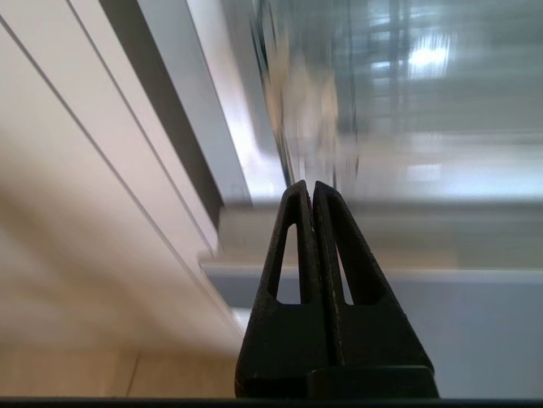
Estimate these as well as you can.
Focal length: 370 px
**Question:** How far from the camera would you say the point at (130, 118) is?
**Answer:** 306 millimeters or so.

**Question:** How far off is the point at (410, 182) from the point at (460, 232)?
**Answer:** My estimate is 56 millimeters.

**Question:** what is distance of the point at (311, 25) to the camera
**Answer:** Its depth is about 211 millimeters.

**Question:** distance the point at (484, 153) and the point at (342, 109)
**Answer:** My estimate is 110 millimeters.

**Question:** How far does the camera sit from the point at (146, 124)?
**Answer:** Somewhere near 310 millimeters.

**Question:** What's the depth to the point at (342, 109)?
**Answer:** Depth: 243 millimeters.

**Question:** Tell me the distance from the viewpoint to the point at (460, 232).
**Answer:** Roughly 285 millimeters from the viewpoint.

